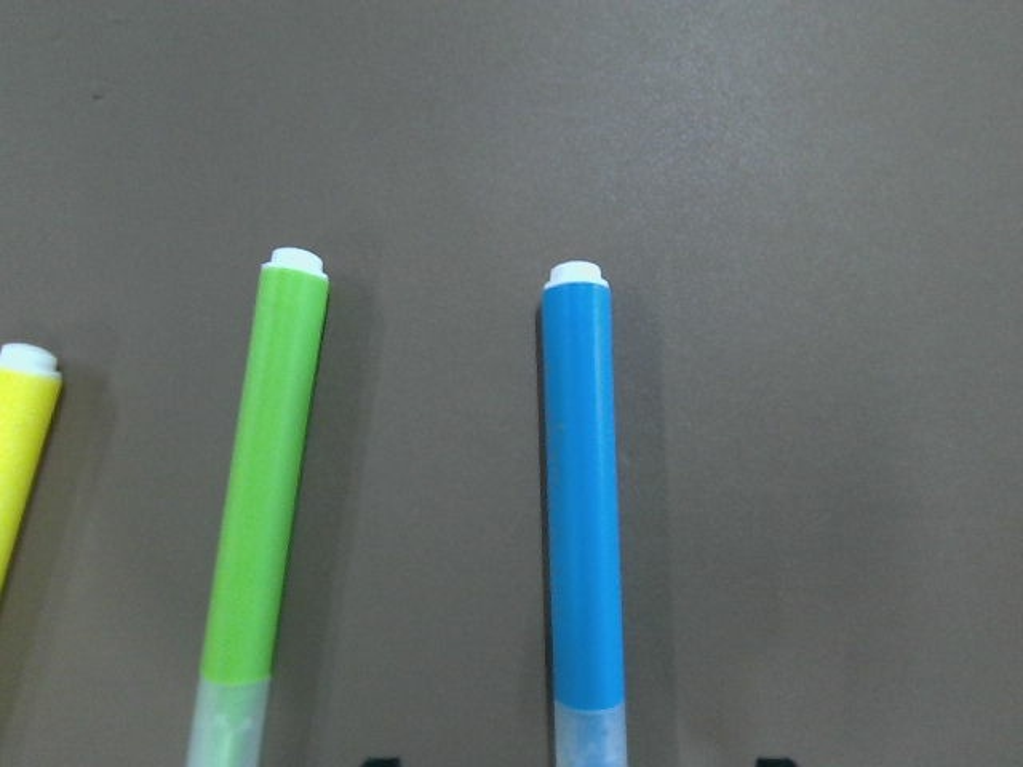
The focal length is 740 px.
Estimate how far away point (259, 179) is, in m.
0.186
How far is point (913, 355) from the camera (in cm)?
17.5
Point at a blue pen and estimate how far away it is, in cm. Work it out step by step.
Position in the image: (581, 510)
Opposite edges: (547, 515), (618, 513)
Size in the image = sqrt((618 - 547)^2 + (515 - 513)^2) = 71 px
Actual size: about 1.6 cm
Depth = focal length * actual size / size in the image = 740 * 1.6 / 71 = 16.7 cm
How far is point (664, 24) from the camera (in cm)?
18.7
